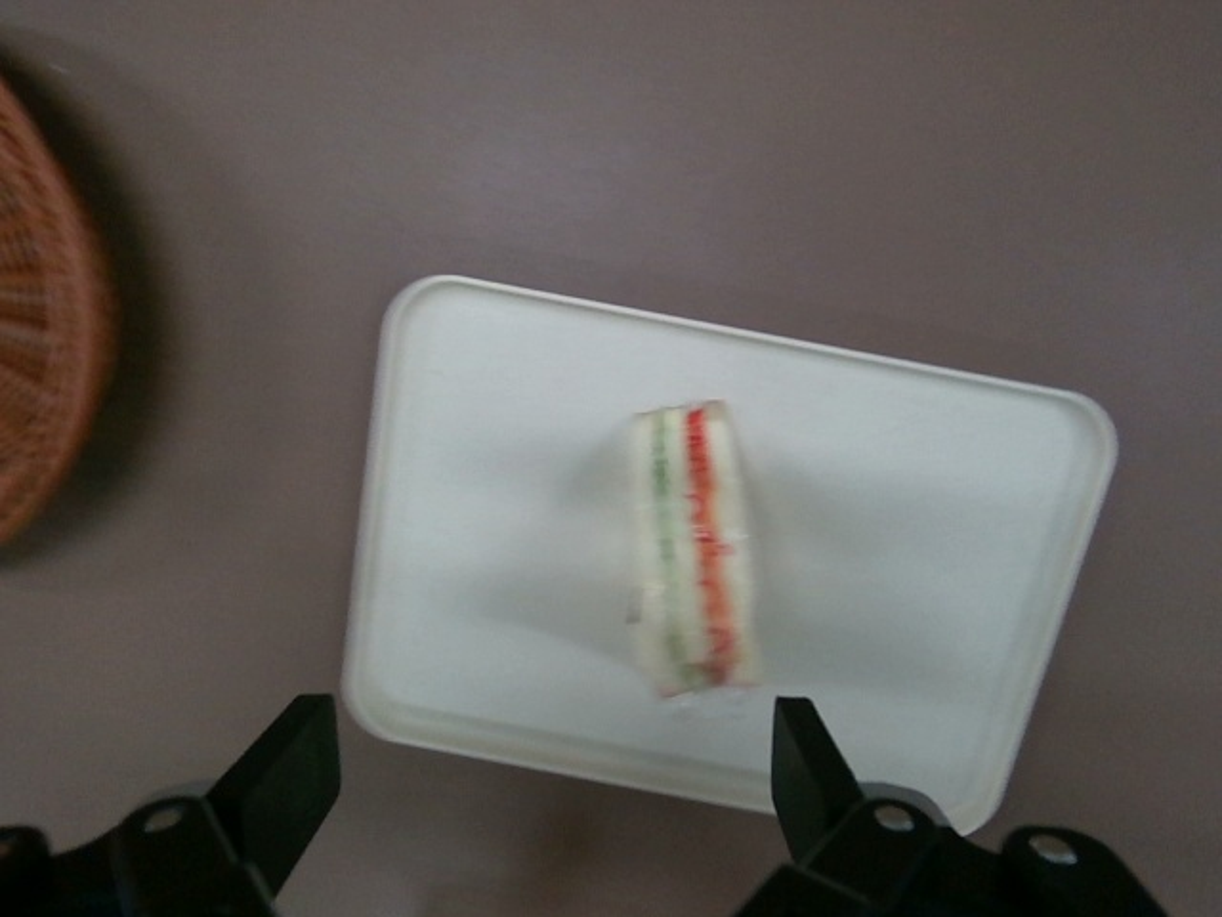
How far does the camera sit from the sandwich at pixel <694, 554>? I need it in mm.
Approx. 341 millimetres
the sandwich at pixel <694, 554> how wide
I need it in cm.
Approx. 5.6 centimetres
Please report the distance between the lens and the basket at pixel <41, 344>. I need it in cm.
Approx. 38.2 centimetres
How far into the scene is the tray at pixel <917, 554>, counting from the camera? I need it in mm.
Approx. 399 millimetres
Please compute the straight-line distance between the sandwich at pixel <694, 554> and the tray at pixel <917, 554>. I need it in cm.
Approx. 14.0 centimetres
